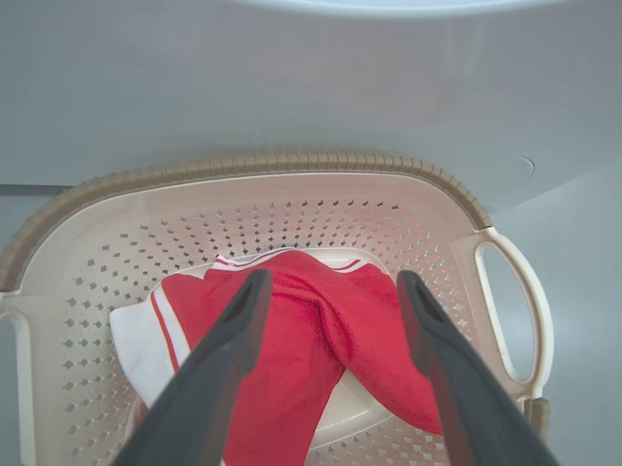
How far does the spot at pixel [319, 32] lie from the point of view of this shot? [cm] About 15.8 cm.
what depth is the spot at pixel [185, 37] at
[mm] 157 mm or so.
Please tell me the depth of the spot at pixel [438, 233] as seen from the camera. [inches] Maybe 8.2 in.
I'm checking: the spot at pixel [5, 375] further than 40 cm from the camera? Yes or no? no
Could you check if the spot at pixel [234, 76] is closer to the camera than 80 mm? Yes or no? no
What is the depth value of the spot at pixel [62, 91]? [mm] Close to 185 mm.
